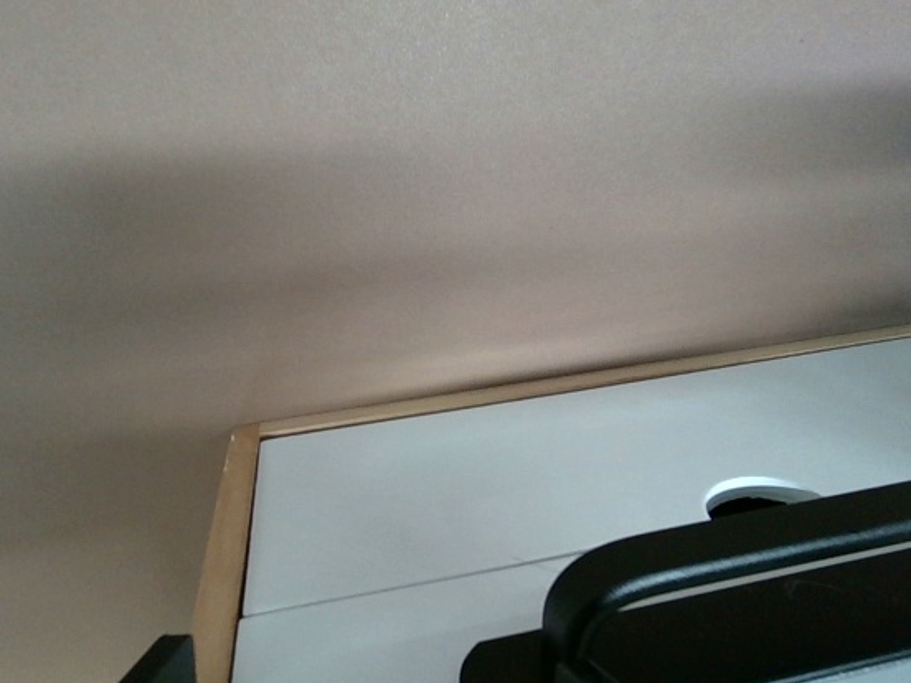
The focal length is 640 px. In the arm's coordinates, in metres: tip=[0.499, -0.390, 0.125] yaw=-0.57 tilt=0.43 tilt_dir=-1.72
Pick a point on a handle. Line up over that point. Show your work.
Handle: at (755, 601)
Going straight down, the gripper lands at: (364, 502)
Offset right in the picture ≈ 0.086 m
Offset up in the picture ≈ 0.018 m, ignoring height (the point only appears below the landing spot because of the viewpoint)
Picture right, in the arm's axes = (cos(yaw), sin(yaw)) = (cos(-0.57), sin(-0.57)) = (0.842, -0.540)
Picture up, in the arm's axes = (-sin(yaw), cos(yaw)) = (0.540, 0.842)
Move = offset right · picture right + offset up · picture up = 0.086 · (0.842, -0.540) + 0.018 · (0.540, 0.842) = (0.082, -0.031) m
New position = tip + move = (0.499, -0.390) + (0.082, -0.031) = (0.581, -0.421) m
Distance to move = √(0.082² + (-0.031)²) = 0.088 m
Lined up before moving (within 0.02 m)? 0.088 ≥ 0.02, so no
